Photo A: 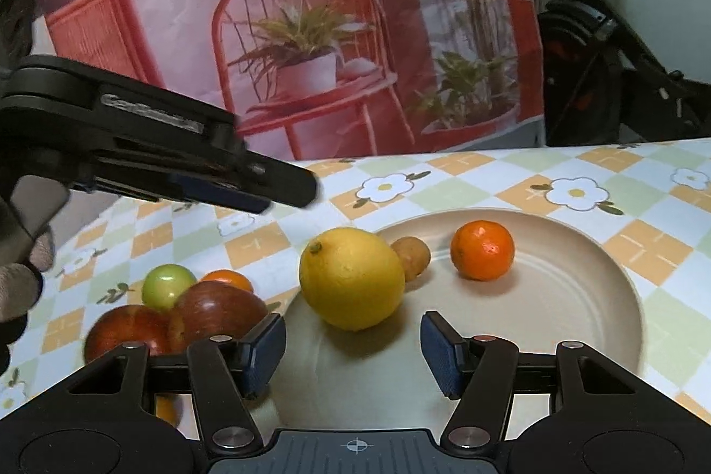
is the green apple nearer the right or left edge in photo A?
left

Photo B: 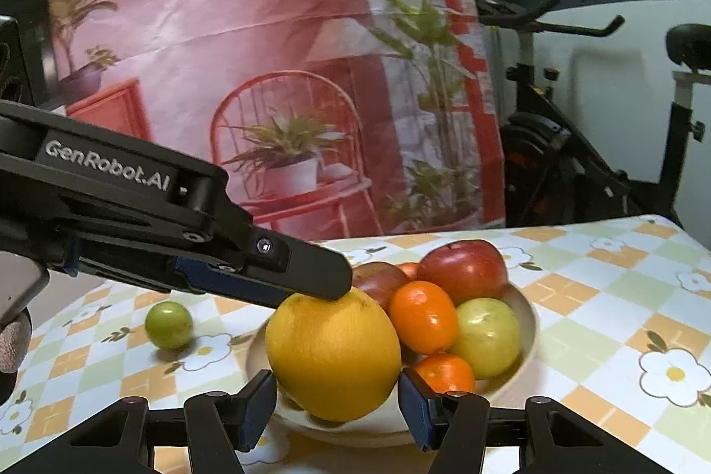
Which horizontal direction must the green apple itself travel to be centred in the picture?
left

